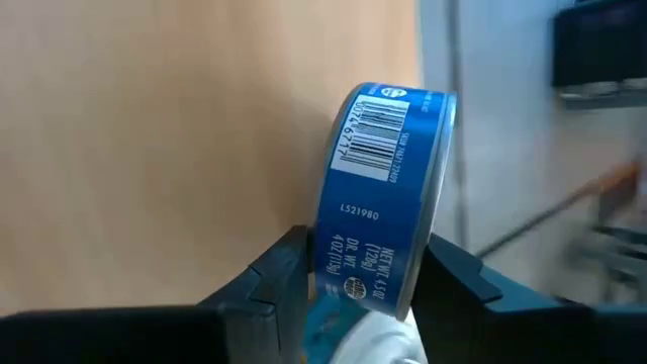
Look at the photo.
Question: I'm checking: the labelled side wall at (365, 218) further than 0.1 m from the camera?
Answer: No.

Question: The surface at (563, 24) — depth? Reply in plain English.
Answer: 2.1 m from the camera.

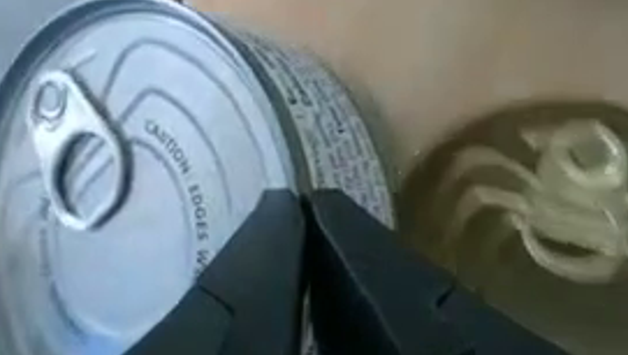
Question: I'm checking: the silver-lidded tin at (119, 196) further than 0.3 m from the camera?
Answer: No.

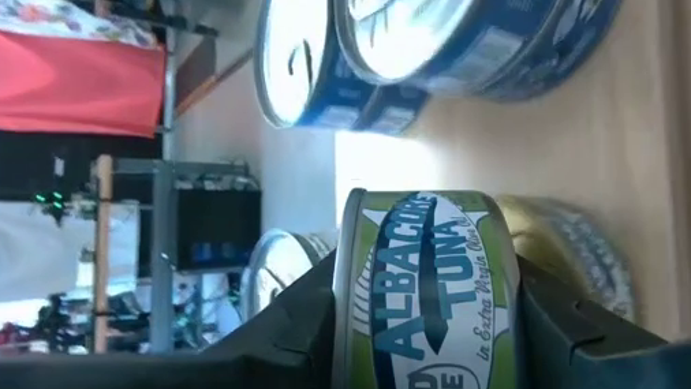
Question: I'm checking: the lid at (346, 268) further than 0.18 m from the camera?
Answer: No.

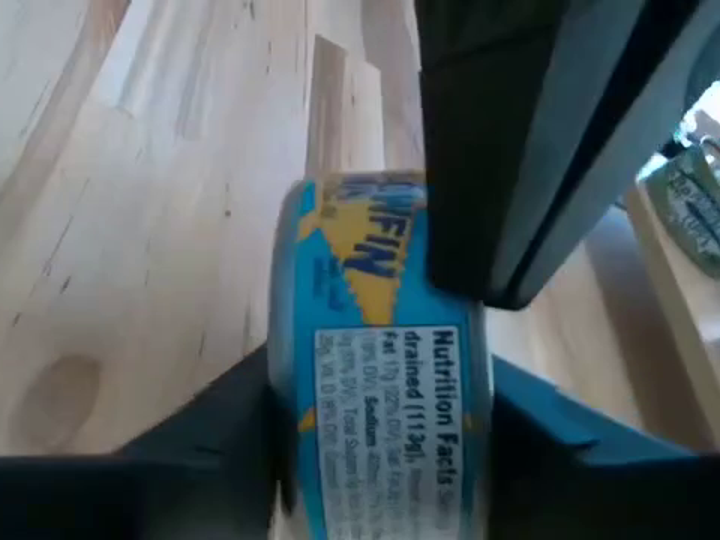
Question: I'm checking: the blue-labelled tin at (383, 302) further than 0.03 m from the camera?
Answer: Yes.

